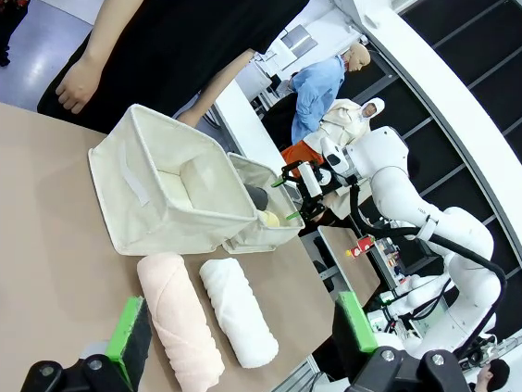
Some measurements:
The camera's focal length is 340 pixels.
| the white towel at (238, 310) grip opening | 8cm |
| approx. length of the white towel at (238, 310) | 22cm |
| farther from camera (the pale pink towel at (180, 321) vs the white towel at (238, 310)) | The white towel |
